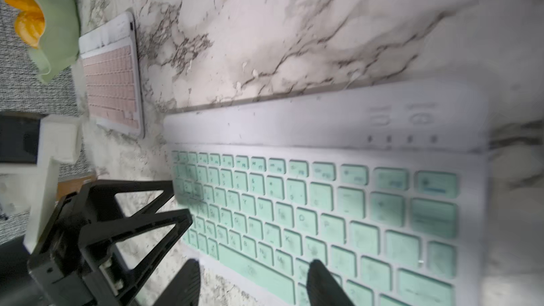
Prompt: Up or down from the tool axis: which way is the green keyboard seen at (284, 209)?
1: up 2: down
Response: 2

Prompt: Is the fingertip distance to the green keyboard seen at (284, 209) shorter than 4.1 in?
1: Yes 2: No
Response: 1

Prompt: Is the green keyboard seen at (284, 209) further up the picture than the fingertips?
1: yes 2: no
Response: 1

